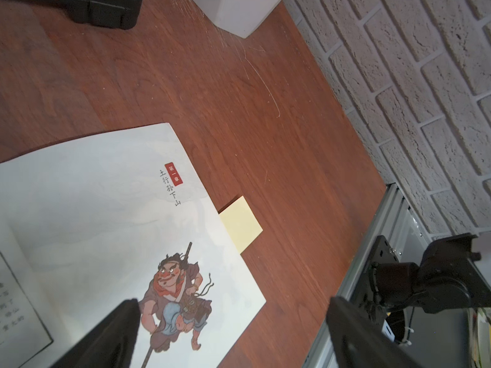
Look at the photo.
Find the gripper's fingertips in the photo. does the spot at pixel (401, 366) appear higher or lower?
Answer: lower
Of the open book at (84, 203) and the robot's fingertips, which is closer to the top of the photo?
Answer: the open book at (84, 203)
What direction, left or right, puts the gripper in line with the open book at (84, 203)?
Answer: left
